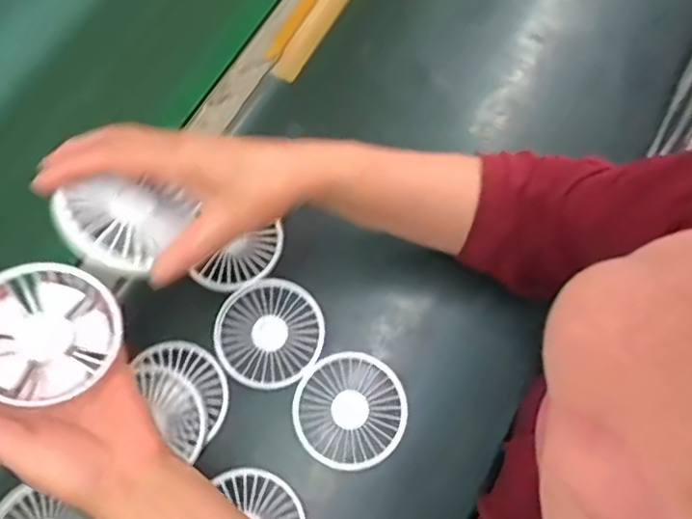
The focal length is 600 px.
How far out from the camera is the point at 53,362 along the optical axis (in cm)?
38.6

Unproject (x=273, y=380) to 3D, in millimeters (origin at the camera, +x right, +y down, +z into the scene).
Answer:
(-59, 98, 485)

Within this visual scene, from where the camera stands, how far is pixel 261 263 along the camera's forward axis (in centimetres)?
51.5

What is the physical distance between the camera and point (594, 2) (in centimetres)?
63.6

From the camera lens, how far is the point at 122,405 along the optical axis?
0.386 m

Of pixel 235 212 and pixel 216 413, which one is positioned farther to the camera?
pixel 216 413

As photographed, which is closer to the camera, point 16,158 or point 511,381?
point 511,381

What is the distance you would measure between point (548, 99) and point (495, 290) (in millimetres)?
209

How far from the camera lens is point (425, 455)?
0.457m

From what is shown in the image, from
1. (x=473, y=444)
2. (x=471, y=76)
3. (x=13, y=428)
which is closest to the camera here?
(x=13, y=428)

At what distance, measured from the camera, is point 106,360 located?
1.291 feet

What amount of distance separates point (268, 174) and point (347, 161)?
0.054 metres

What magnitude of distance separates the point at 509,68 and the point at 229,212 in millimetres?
352

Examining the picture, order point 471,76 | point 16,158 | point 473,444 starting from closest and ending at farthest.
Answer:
1. point 473,444
2. point 471,76
3. point 16,158

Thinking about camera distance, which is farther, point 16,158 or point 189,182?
point 16,158

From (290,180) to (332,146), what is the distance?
0.131ft

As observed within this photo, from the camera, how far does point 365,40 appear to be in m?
0.583

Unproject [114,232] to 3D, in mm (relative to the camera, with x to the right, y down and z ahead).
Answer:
(-141, -16, 364)

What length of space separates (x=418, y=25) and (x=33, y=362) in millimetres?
449

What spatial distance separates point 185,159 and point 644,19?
549 mm

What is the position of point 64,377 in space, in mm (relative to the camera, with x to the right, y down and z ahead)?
(-181, 76, 384)

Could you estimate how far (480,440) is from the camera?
17.94 inches

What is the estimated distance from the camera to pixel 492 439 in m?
0.455
